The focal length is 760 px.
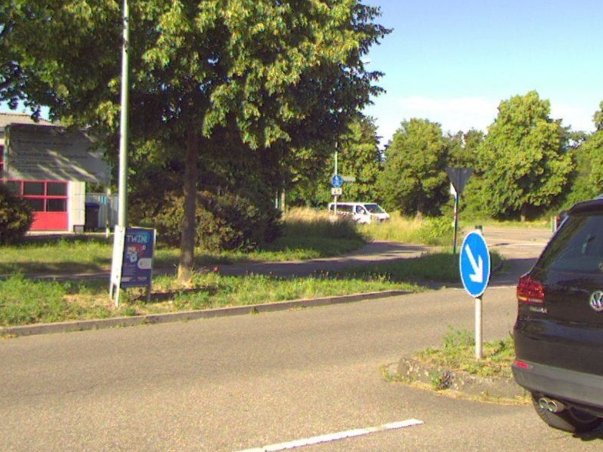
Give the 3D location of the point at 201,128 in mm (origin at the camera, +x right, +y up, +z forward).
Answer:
(-1718, 1603, 12859)

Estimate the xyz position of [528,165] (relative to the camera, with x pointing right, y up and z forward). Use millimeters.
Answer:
(20218, 5237, 68760)

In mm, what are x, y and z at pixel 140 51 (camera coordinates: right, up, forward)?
(-2588, 2678, 11886)

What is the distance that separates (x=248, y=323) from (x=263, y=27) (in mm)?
4454

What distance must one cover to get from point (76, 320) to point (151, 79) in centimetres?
423

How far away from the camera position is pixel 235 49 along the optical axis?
1184 centimetres

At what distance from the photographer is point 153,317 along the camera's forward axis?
1084 centimetres

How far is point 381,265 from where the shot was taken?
63.7 feet

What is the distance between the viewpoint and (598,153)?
6327 cm

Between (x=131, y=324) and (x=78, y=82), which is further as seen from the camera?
(x=78, y=82)

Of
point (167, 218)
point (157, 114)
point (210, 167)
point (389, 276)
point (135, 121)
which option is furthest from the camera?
point (210, 167)

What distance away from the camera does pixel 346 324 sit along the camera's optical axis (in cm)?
1031

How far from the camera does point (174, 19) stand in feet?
37.8

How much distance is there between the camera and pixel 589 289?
4.51 meters

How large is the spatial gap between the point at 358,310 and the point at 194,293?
2.58 metres

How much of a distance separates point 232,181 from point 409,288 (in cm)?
1138

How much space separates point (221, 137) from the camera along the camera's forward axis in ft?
52.4

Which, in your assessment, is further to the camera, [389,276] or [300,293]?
[389,276]

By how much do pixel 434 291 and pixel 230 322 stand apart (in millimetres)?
5494

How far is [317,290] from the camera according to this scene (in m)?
14.0

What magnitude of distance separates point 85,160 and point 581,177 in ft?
181

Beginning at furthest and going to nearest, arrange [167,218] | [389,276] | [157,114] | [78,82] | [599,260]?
1. [167,218]
2. [389,276]
3. [157,114]
4. [78,82]
5. [599,260]
